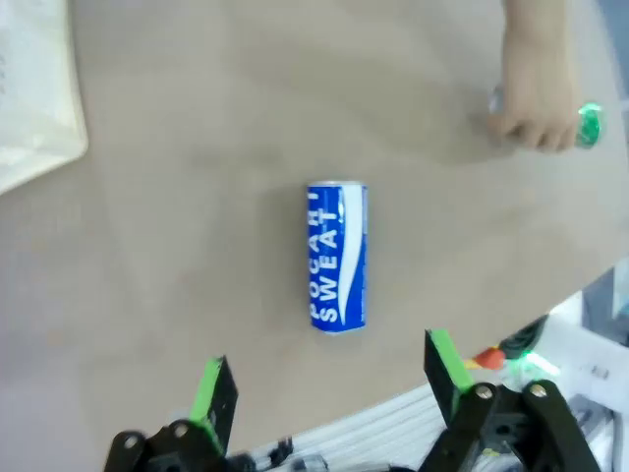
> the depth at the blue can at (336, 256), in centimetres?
~29.7 centimetres
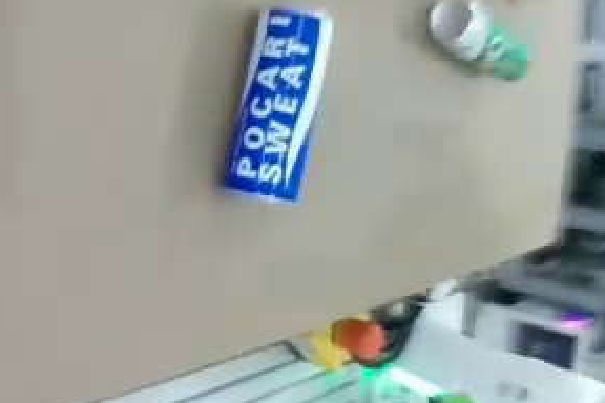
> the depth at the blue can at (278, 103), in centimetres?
~49.9 centimetres
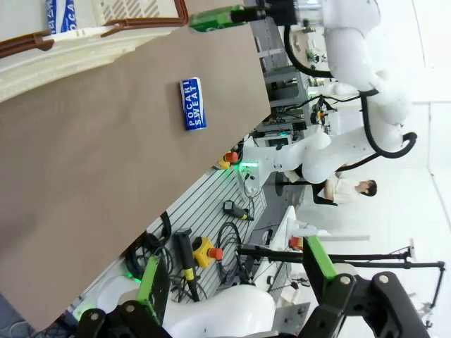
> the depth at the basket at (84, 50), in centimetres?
~25.5 centimetres
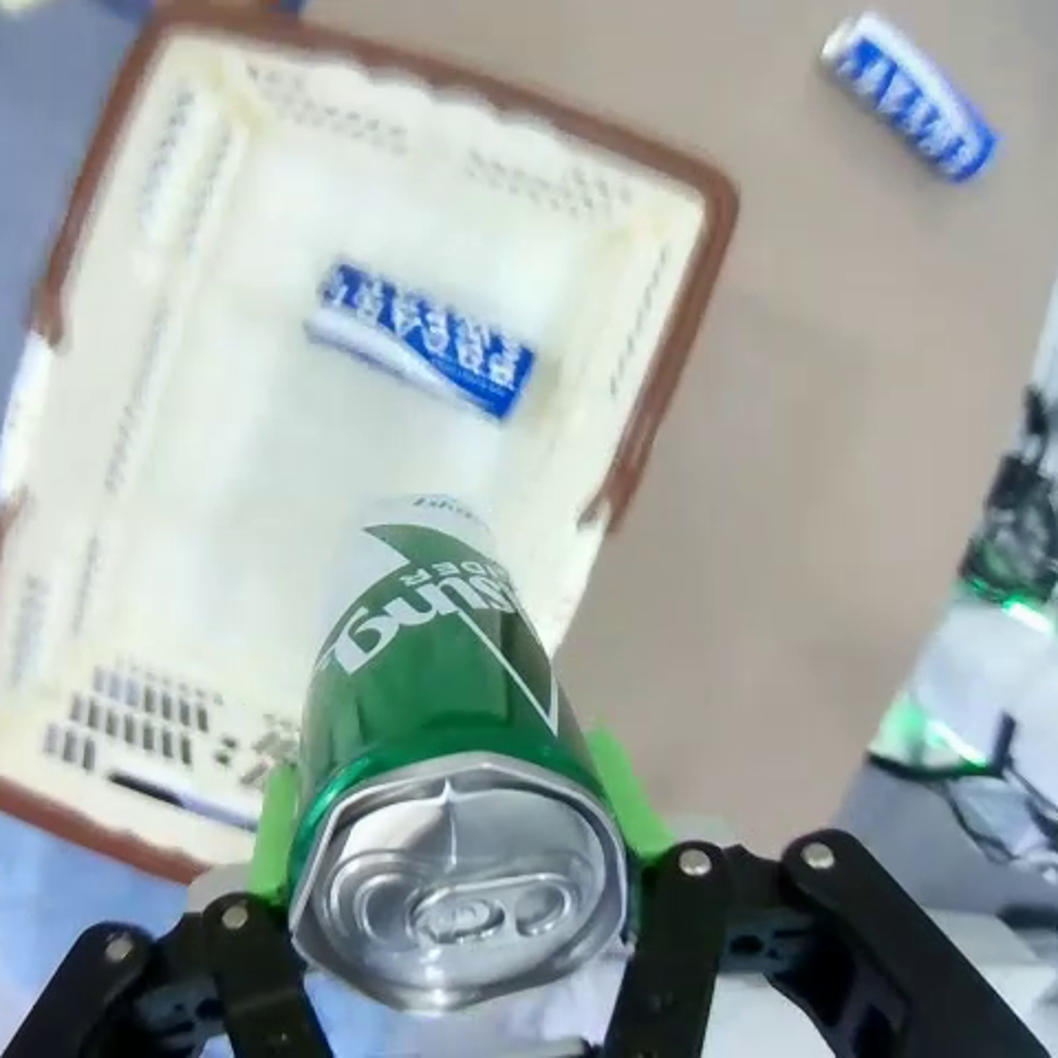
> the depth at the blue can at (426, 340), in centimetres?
~43.6 centimetres
